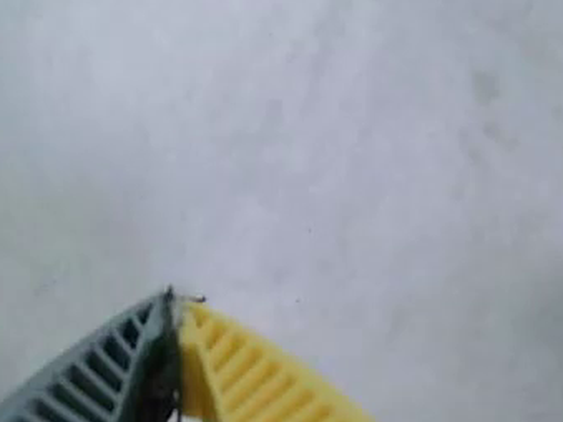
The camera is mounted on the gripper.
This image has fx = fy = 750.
estimated depth of the spot at pixel (256,324)	17.6 centimetres
the spot at pixel (12,216) depth value	18.1 centimetres
measured depth of the spot at pixel (82,329)	17.5 centimetres
camera range to the spot at pixel (445,198)	18.2 centimetres
depth to the spot at pixel (24,87)	18.9 centimetres
the spot at pixel (457,316) distance from viewpoint	17.6 centimetres
